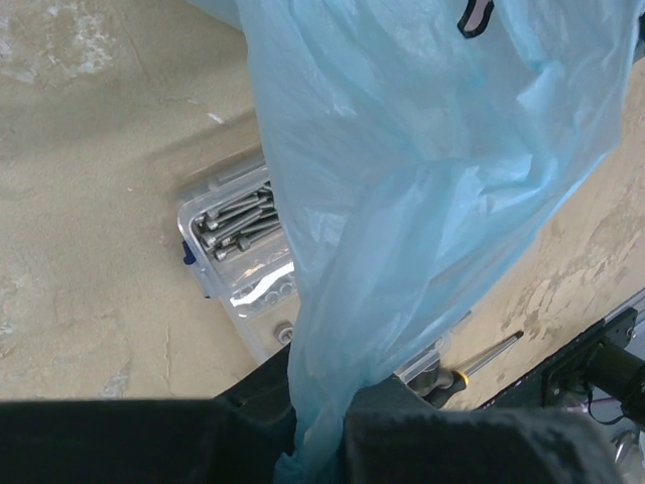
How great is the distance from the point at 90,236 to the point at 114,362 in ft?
0.249

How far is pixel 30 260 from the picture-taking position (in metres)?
0.209

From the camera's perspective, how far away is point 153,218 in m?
0.228

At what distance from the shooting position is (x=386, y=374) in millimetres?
89

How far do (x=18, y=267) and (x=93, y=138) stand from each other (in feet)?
0.225

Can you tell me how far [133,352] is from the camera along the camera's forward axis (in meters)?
0.251

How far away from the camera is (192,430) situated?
3.3 centimetres

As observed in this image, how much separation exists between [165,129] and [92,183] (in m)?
0.042

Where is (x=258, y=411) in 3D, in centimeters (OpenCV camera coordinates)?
(-1.0, 2.7, 6.9)

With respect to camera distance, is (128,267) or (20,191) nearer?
(20,191)

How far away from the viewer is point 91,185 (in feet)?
0.685

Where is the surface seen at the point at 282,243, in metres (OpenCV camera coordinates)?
(-0.023, 0.001, 0.262)

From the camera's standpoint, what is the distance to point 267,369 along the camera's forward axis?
0.304ft

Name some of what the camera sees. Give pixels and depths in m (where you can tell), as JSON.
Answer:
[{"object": "box", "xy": [237, 262], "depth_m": 0.250}, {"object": "plastic bag", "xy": [408, 180]}, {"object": "table", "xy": [46, 202], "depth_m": 0.203}]

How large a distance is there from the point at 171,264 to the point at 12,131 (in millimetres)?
92

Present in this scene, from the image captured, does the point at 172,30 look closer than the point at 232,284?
Yes

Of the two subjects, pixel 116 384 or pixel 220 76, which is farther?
pixel 116 384

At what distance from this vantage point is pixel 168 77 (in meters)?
0.207
